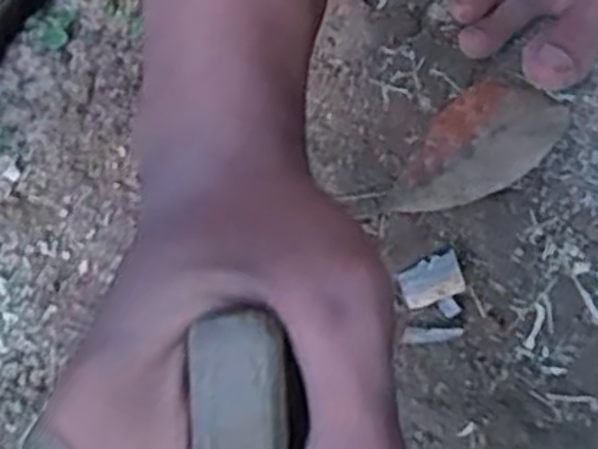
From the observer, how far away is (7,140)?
46.3 cm

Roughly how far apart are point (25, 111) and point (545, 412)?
0.980 feet

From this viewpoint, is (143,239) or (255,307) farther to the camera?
(143,239)

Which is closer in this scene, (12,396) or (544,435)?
(544,435)

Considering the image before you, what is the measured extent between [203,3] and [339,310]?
105 millimetres

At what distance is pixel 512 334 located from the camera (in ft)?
1.26

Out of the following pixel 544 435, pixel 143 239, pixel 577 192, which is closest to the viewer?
pixel 143 239

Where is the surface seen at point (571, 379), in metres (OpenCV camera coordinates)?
(0.116, 0.065, 0.371)

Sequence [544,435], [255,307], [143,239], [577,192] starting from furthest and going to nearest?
[577,192]
[544,435]
[143,239]
[255,307]

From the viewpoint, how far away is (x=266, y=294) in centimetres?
19.8

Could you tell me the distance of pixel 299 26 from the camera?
0.26 m

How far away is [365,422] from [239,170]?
76mm

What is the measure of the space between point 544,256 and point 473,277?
0.03 metres

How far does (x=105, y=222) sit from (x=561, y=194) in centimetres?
22.1

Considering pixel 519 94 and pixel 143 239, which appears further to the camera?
pixel 519 94

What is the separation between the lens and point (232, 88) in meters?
0.24

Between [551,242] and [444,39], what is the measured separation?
124mm

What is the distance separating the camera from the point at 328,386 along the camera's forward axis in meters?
0.19

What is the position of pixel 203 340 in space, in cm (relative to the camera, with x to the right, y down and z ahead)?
(-2.0, 2.4, 19.4)

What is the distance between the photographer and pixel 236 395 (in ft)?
0.63

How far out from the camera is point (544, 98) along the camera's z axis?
0.42 m

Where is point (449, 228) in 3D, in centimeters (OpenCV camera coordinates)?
(7.0, 0.2, 40.6)

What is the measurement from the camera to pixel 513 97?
1.386 ft
